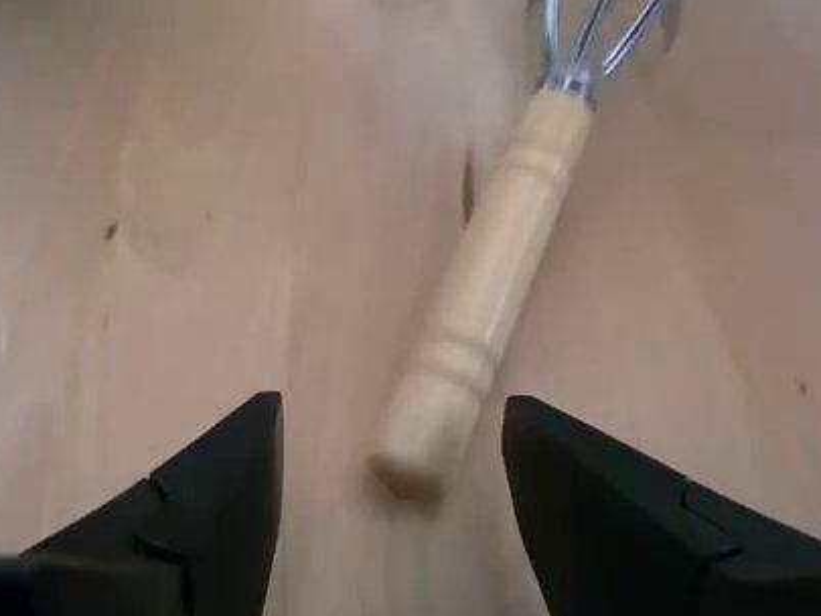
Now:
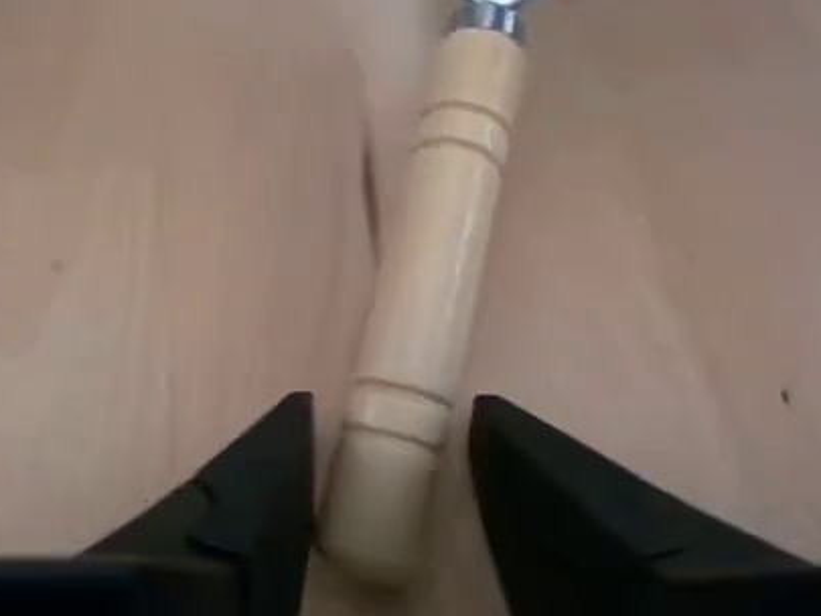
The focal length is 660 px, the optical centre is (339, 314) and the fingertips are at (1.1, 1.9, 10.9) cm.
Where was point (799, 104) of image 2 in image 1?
out of view
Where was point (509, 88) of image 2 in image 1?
[577, 139]
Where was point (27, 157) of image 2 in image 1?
[193, 131]
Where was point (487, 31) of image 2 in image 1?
[565, 94]
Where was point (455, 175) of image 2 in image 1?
[523, 196]
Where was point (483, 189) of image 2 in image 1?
[545, 209]
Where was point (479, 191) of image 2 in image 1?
[541, 210]
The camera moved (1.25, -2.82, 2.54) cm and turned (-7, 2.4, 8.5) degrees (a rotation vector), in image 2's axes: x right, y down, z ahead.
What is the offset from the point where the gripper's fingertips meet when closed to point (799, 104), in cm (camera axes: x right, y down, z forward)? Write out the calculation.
Same point in image 1: out of view, so can't triangulate
Depth ≈ 13.0 cm
Right of the camera ≈ 9.2 cm
Down from the camera ≈ -4.2 cm
Offset = (right, down, depth) - fingertips = (9.2, -4.2, 13.0) - (1.1, 1.9, 10.9) = (8.1, -6.1, 2.1) cm
Between the fingers? no
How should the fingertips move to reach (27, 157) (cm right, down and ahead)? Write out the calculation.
Same point in image 1: (193, 131)
Lens distortion: small
Corrected for the turn = (193, 131) rotated by (7, -2.4, -8.5) degrees = (124, 66)
Disparity in x = 124 - 27 = 97 px
Pixels from centre = 124 - 339 = -215 px
Depth = (focal length × move right - pixels from centre × move ahead) / disparity = (660 × 1.25 - (-215) × 2.54) / 97 = (825 - (-546.1)) / 97 = 1371.1 / 97 = 14.1 cm
Right of the camera = (x - centre x) × depth / focal length = (27 - 339) × 14.1 / 660 = -6.7 cm
Down from the camera = (y - centre y) × depth / focal length = (157 - 314) × 14.1 / 660 = -3.4 cm
Offset = (right, down, depth) - fingertips = (-6.7, -3.4, 14.1) - (1.1, 1.9, 10.9) = (-7.8, -5.3, 3.2) cm
Between the fingers? no
